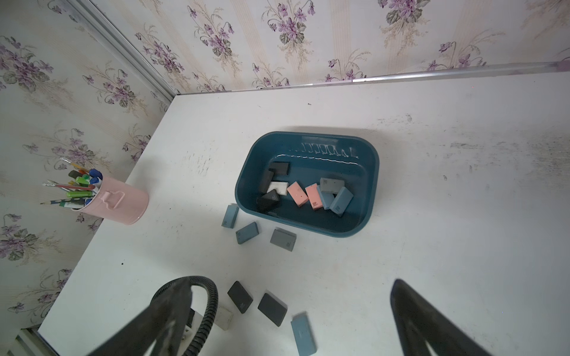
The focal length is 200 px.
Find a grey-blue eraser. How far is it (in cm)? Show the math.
Position in the image: (248, 231)
Opposite edges: (236, 238), (257, 227)
Size in pixels = √((257 - 236)² + (238 - 227)²) = 24 px
Real size ≈ 4.7 cm
Distance = focal length × real size / size in pixels = 200 × 4.7 / 24 = 39.2 cm
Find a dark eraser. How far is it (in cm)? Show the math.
Position in the image: (240, 297)
Opposite edges: (231, 286), (248, 307)
Size in pixels = √((248 - 231)² + (307 - 286)²) = 27 px
Real size ≈ 4.5 cm
Distance = focal length × real size / size in pixels = 200 × 4.5 / 27 = 33.3 cm
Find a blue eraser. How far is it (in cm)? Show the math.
Position in the image: (339, 204)
Opposite edges: (334, 212), (348, 190)
Size in pixels = √((348 - 334)² + (212 - 190)²) = 26 px
Real size ≈ 4.4 cm
Distance = focal length × real size / size in pixels = 200 × 4.4 / 26 = 33.8 cm
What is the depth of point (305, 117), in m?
0.490
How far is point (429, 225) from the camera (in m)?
0.311
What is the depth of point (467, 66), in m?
0.425
